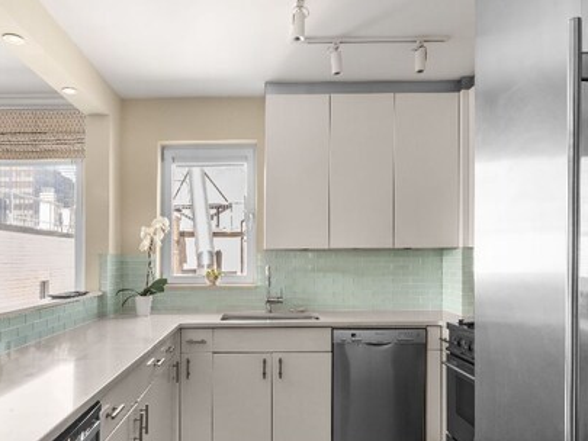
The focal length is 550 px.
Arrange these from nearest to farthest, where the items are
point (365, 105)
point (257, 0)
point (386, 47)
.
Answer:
point (257, 0)
point (386, 47)
point (365, 105)

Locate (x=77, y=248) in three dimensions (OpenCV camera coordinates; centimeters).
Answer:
(-162, 21, 397)

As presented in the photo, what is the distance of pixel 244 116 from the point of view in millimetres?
4137

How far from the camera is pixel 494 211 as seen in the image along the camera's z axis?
1.22 metres

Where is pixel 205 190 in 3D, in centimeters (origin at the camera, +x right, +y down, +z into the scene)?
(-69, -23, 425)

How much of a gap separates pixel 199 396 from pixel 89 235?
1297 millimetres

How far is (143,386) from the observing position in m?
2.40

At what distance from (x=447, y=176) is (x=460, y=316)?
37.8 inches

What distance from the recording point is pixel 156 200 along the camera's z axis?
4.03 m

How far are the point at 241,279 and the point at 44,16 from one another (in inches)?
92.2

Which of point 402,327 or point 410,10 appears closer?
point 410,10

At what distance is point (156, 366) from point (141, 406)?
0.37 m

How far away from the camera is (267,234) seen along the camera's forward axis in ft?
12.6

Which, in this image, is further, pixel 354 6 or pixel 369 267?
pixel 369 267

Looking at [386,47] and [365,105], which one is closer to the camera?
[386,47]

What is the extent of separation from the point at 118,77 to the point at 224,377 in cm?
208

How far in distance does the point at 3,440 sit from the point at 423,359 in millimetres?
2901

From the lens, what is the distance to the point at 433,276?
4263 millimetres

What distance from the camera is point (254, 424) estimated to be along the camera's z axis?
11.4ft

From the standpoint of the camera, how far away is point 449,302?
4149mm

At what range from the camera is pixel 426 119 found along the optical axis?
3973 mm

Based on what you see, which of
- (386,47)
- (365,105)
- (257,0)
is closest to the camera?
(257,0)

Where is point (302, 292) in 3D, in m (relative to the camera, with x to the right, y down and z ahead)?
(0.06, 0.54, 4.16)
